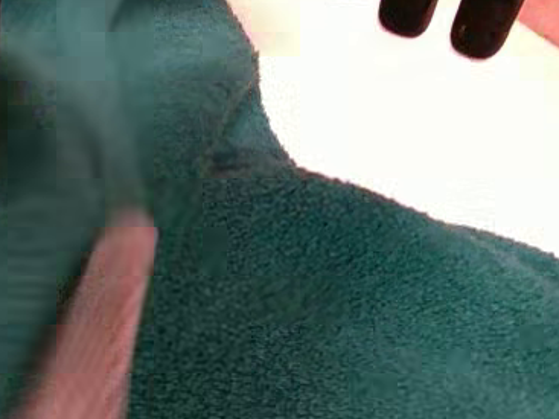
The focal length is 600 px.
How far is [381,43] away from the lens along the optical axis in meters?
0.533

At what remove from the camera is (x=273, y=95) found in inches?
17.89

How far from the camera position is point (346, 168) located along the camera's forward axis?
0.417 metres

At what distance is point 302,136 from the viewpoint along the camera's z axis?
431 millimetres

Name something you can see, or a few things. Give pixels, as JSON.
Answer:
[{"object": "towel", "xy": [373, 367]}]
